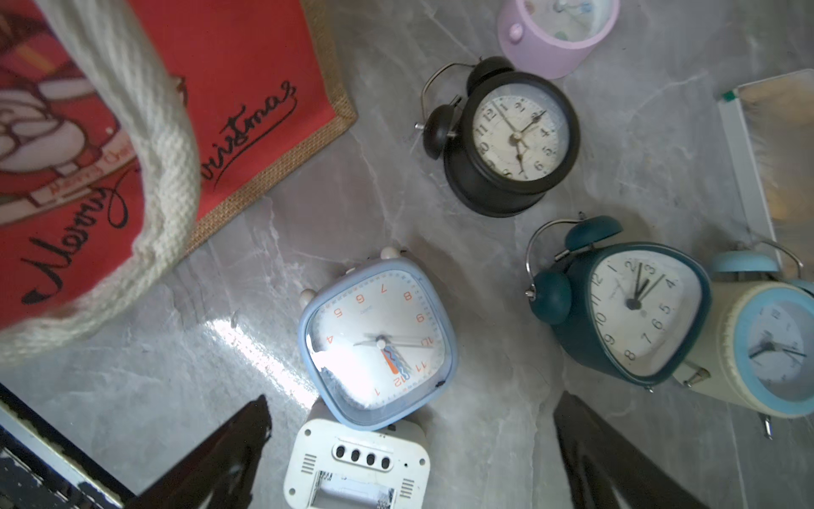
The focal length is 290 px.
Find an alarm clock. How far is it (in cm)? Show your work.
Pixel: (377, 334)
Edge pixels: (343, 277), (413, 410)
Apparent size = √((413 - 343)² + (410 - 277)²) = 150 px
Real size ≈ 9.1 cm
Depth = focal length · real size / apparent size = 290 · 9.1 / 150 = 17.6 cm
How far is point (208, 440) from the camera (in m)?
0.070
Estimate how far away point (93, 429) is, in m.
0.201
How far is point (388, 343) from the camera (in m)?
0.188
